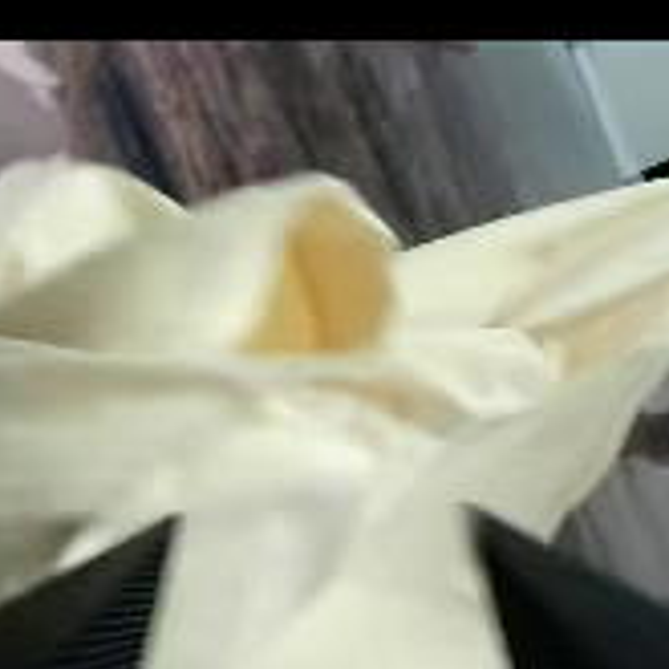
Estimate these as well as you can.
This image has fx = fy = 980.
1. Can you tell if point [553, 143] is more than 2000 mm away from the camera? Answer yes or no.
No
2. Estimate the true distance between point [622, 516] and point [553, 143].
Point [622, 516] and point [553, 143] sit about 378 mm from each other.
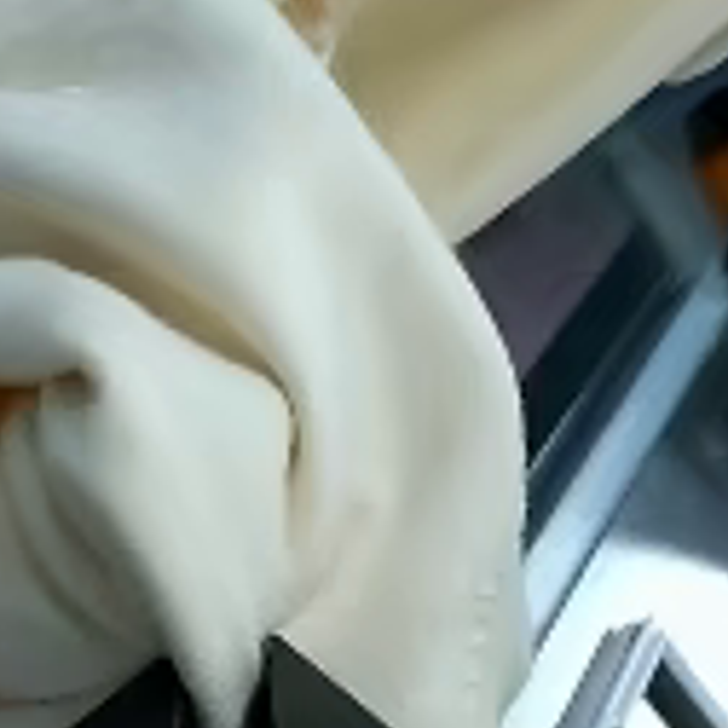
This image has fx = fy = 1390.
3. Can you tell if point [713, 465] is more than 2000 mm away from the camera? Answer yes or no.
No
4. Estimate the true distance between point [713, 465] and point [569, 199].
Point [713, 465] and point [569, 199] sit about 227 mm from each other.
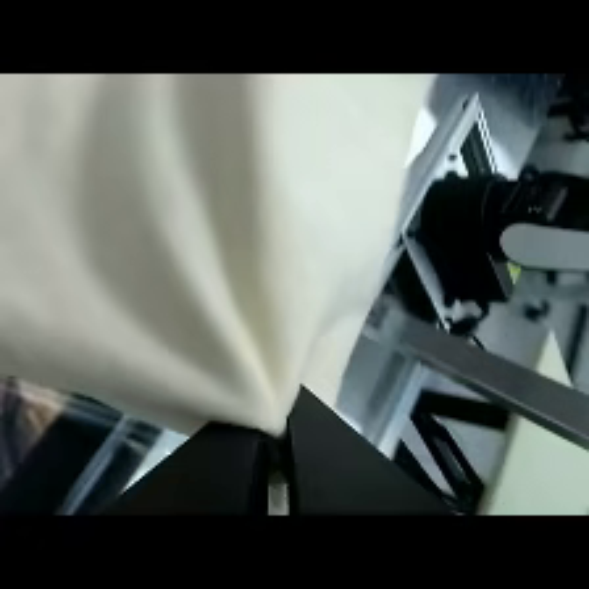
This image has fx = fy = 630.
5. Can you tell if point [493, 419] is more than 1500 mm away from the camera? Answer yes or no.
No
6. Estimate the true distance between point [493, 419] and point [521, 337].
Point [493, 419] and point [521, 337] sit about 138 mm from each other.
